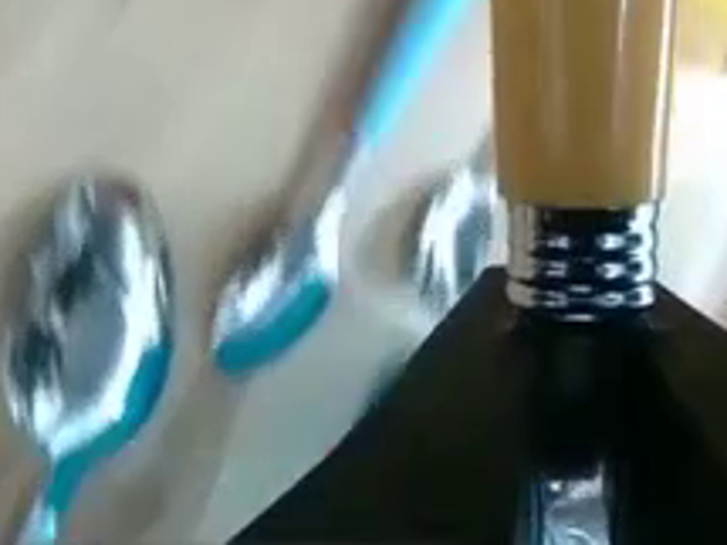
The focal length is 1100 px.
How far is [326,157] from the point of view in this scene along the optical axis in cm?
29.3

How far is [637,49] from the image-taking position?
0.084m

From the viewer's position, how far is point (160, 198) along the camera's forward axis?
26.9 centimetres

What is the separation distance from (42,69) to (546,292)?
0.588 ft

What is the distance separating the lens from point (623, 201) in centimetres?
8.7

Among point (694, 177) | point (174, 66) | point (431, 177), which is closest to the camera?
point (174, 66)

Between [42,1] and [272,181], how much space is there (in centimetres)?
7.3

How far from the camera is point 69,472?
0.877 ft

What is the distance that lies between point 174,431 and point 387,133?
3.73 inches

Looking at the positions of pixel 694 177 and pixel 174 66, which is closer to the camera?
pixel 174 66

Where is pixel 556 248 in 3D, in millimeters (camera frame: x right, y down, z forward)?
(16, -2, 91)

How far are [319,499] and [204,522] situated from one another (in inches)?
9.52

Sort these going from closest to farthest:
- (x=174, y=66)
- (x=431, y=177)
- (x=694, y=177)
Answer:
1. (x=174, y=66)
2. (x=431, y=177)
3. (x=694, y=177)

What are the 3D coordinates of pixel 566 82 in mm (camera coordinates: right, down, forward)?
(16, -15, 85)

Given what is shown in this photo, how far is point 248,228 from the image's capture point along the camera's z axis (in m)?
0.285

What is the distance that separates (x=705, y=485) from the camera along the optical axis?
0.240ft

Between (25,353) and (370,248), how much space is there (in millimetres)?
97

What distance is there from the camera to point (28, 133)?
24.6cm

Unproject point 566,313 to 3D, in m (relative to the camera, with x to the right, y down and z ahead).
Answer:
(0.017, 0.003, 0.092)

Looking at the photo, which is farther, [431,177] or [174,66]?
[431,177]

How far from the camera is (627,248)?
0.089m

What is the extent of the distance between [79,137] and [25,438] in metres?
0.069
